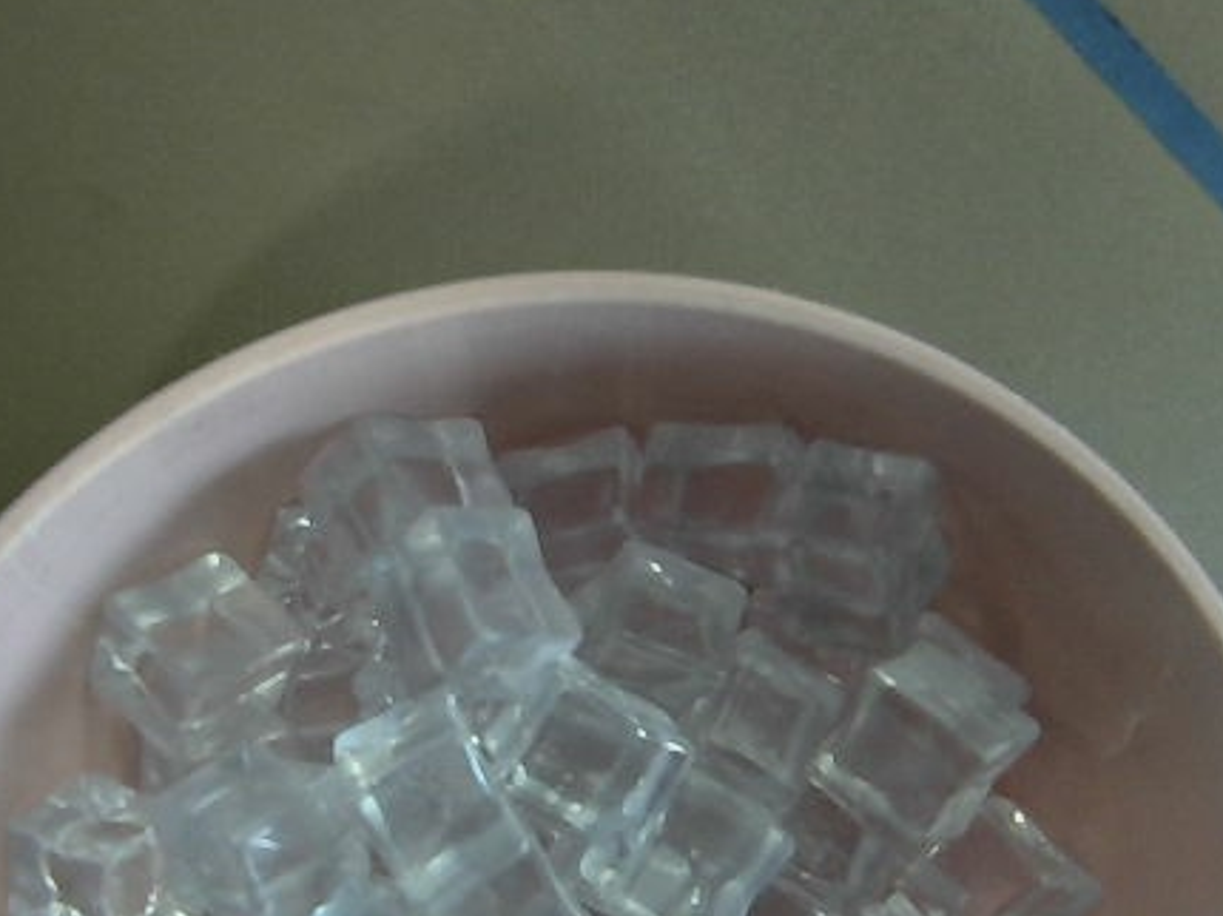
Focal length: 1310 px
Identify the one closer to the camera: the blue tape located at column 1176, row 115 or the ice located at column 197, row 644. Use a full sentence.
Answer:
Between the ice located at column 197, row 644 and the blue tape located at column 1176, row 115, the nearer to the camera turns out to be the ice.
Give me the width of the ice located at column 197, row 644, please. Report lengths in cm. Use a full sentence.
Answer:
The real-world width of the ice located at column 197, row 644 is close to 2.8 cm.
